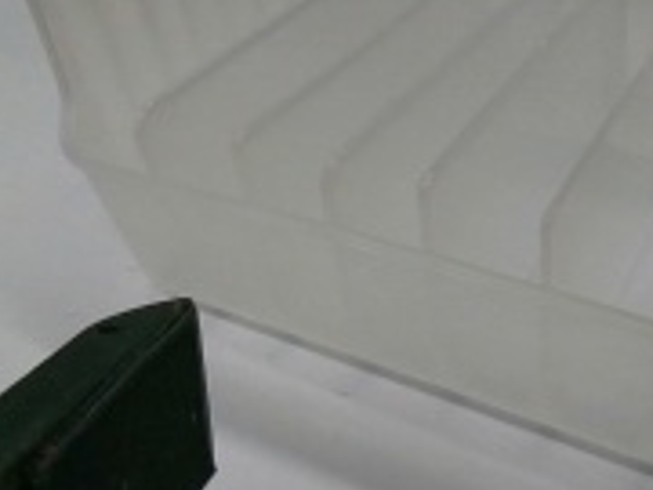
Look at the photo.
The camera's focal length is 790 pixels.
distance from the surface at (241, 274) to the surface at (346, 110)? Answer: Best guess: 1.9 in.
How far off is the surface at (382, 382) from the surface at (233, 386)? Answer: approx 1.5 in
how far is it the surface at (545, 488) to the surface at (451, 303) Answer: Best guess: 1.9 in.
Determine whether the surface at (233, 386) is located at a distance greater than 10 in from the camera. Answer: No.
